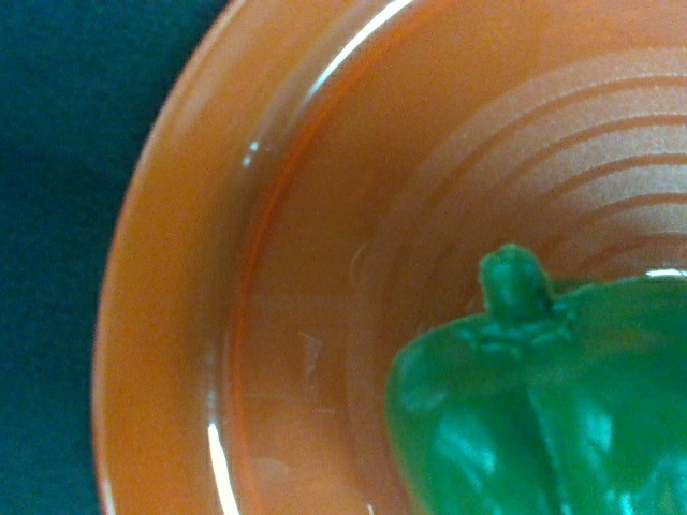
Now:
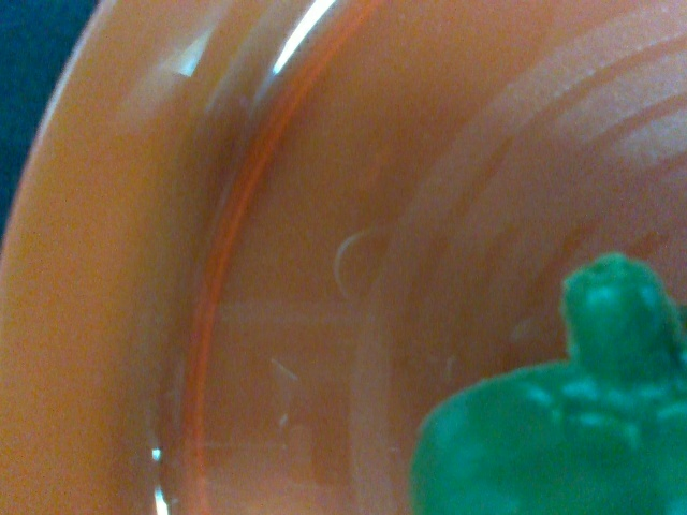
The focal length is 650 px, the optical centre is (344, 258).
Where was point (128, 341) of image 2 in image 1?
[192, 320]
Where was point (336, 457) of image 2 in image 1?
[336, 401]
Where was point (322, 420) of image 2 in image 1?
[326, 375]
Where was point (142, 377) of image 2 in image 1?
[200, 345]
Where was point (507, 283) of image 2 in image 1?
[452, 275]
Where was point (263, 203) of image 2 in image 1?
[281, 223]
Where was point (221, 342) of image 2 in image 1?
[253, 322]
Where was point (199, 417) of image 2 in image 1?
[238, 376]
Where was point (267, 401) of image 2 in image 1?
[287, 363]
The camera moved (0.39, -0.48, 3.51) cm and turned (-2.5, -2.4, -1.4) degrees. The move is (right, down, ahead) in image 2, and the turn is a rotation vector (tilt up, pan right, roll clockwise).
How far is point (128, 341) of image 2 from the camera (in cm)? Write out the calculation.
Same point in image 1: (192, 320)
Lens distortion: small
Corrected for the turn = (192, 320) rotated by (2.5, 2.4, 1.4) degrees = (220, 288)
Parallax in x = 220 - 128 = 92 px
Pixels from centre = 220 - 344 = -124 px
Depth = (focal length * move right - pixels from centre * move ahead) / parallax = (650 * 0.39 - (-124) * 3.51) / 92 = (253.5 - (-435.24)) / 92 = 688.74 / 92 = 7.5 cm
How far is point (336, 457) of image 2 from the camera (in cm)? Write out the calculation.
Same point in image 1: (336, 401)
Lens distortion: small
Corrected for the turn = (336, 401) rotated by (2.5, 2.4, 1.4) degrees = (360, 372)
Parallax in y = 372 - 457 = -85 px
Pixels from centre = 372 - 258 = 114 px
Depth = (focal length * move down - pixels from centre * move ahead) / parallax = (650 * (-0.48) - 114 * 3.51) / (-85) = (-312 - 400.14) / (-85) = -712.14 / (-85) = 8.4 cm
